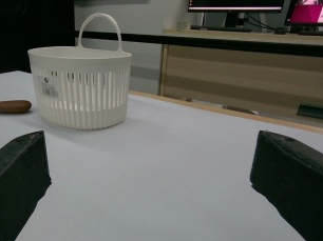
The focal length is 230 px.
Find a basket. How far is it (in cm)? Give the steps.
Pixel: (81, 86)
Endpoints: (34, 82), (130, 65)
Apparent span = √((130 − 34)² + (82 − 65)²) = 97 px
Actual span ≈ 13.7 cm
Depth = focal length × actual span ÷ apparent span = 230 × 13.7 ÷ 97 = 32.5 cm
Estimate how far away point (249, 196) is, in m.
0.210
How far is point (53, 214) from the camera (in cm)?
18.3
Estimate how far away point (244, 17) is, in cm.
170.3
